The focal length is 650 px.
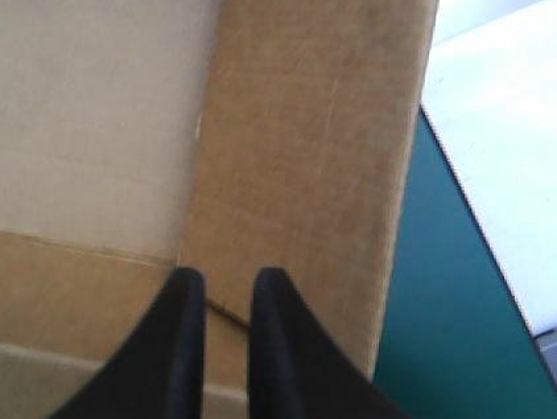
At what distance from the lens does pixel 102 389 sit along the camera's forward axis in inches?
3.13

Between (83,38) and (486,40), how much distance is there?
0.250 meters

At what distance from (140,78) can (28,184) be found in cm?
6.9

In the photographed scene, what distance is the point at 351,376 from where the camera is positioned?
0.285 ft

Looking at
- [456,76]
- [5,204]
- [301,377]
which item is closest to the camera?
[301,377]

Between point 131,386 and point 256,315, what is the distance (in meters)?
0.029

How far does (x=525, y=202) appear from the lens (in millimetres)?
409

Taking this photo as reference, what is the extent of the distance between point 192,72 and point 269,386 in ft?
0.698

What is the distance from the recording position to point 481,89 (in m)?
0.406

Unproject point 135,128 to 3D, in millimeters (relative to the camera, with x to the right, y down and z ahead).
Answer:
(-64, -36, 284)

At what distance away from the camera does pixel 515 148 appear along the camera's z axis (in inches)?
16.03

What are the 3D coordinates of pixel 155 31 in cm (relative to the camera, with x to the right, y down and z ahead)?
(-5.5, -7.9, 28.1)

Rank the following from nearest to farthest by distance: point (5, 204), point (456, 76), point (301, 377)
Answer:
point (301, 377), point (5, 204), point (456, 76)

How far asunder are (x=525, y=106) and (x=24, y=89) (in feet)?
0.956

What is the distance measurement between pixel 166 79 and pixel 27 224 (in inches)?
3.52

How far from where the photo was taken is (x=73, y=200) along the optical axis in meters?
0.285

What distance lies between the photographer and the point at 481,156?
0.406m

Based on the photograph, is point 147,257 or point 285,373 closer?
point 285,373

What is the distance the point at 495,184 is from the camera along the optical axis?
40.7 cm

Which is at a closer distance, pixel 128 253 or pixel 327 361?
pixel 327 361

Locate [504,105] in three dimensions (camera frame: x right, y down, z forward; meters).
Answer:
(0.136, -0.064, 0.407)

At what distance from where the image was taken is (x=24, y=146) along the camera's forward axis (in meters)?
0.281
